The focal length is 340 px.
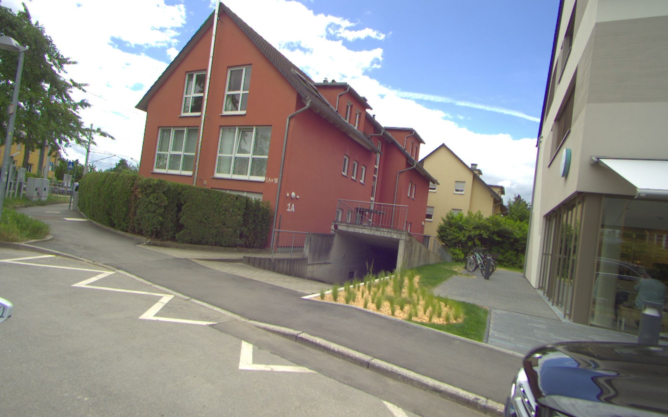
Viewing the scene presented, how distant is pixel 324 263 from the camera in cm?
1394

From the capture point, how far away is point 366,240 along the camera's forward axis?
1596 centimetres

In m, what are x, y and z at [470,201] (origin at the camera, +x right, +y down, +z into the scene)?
(12.76, -1.53, 32.48)

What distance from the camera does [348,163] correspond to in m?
18.4

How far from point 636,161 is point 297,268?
950cm

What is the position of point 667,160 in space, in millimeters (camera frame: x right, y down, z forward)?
(6264, -1050, 6469)

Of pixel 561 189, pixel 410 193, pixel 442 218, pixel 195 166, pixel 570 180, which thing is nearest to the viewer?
pixel 570 180

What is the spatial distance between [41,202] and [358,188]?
1950 centimetres

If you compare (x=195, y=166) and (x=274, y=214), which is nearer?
(x=274, y=214)

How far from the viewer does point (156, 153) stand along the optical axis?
1726cm

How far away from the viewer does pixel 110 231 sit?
11252 mm

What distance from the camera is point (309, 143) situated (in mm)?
14645

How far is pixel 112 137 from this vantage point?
26008 millimetres

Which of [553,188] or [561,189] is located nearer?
[561,189]

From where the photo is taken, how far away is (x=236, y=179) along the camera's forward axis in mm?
14560

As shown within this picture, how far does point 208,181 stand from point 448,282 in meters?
10.9

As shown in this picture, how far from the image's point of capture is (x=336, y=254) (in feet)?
48.6

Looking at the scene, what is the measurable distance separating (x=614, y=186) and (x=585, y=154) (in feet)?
2.71

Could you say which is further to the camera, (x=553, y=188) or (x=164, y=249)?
(x=553, y=188)

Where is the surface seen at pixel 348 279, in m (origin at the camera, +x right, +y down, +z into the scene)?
(0.61, 2.82, 16.23)

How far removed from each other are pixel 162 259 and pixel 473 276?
39.1 feet

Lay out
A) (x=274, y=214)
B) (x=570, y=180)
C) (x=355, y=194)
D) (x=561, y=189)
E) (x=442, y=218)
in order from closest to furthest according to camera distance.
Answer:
(x=570, y=180) → (x=561, y=189) → (x=274, y=214) → (x=355, y=194) → (x=442, y=218)

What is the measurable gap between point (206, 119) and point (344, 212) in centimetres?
803
